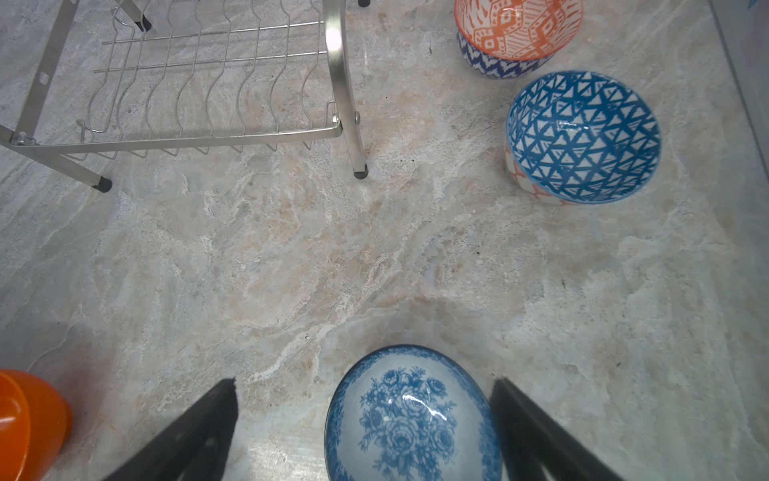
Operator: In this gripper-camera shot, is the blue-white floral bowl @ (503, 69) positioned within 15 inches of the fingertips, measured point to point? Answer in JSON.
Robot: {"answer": true}
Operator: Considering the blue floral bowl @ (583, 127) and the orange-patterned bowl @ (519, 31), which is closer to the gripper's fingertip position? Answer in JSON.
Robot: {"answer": "blue floral bowl"}
